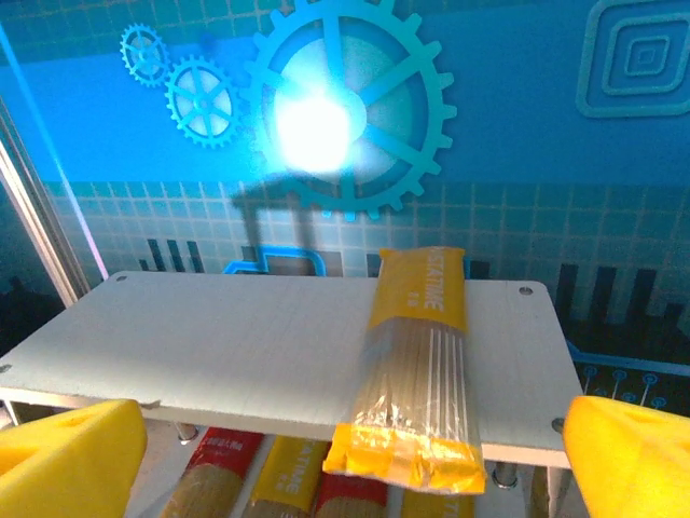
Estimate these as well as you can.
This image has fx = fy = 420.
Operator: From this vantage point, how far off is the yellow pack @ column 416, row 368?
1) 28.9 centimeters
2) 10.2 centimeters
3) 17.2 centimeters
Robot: 1)
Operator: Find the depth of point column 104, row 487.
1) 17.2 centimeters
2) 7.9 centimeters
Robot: 2)
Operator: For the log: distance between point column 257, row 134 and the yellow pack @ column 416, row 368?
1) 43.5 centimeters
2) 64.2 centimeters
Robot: 1)
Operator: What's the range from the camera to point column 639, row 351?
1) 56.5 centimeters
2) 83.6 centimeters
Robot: 1)
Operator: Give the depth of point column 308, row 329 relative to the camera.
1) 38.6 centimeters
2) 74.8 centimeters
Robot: 1)
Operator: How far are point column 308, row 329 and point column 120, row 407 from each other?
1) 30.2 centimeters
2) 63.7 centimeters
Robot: 1)
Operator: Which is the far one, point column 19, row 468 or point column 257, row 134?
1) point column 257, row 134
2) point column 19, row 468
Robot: 1)
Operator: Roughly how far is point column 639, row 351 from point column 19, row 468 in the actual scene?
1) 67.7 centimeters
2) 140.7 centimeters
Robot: 1)
